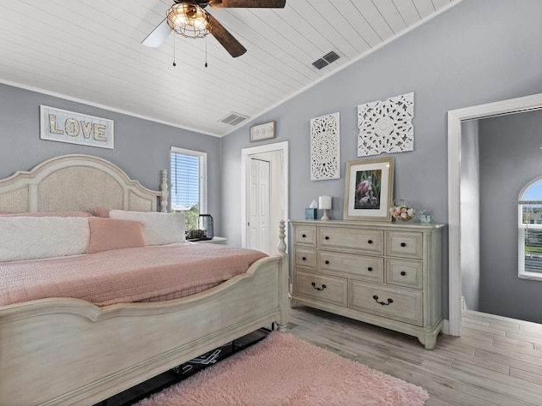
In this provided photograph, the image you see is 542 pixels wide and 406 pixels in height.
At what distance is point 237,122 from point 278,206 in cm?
175

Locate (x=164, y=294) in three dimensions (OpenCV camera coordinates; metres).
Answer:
(-0.66, 0.57, 1.85)

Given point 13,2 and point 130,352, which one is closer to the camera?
point 130,352

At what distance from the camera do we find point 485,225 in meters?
4.03

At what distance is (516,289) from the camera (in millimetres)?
3807

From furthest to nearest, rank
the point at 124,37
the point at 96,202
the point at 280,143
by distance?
1. the point at 280,143
2. the point at 96,202
3. the point at 124,37

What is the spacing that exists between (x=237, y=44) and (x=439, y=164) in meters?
2.11

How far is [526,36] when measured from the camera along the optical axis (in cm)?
244

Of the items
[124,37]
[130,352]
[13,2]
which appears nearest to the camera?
[130,352]

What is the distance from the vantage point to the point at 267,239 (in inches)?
211

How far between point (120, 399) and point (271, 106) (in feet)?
11.8

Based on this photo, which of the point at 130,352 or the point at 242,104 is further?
the point at 242,104

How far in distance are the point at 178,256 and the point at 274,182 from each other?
3.38 metres

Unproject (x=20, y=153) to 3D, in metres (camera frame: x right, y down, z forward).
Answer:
(-2.52, -0.49, 2.98)

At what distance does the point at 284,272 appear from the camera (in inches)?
106

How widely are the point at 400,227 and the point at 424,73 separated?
1.57 metres

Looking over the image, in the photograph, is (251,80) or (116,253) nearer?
(116,253)

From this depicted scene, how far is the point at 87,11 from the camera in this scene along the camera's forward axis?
7.26 feet

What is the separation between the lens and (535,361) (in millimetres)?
2269

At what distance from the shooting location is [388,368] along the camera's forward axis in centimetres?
216

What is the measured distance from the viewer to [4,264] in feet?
6.87

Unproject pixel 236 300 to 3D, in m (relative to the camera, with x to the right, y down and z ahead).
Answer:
(-0.26, 0.74, 2.27)

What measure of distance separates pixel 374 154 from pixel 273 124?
1.54 meters
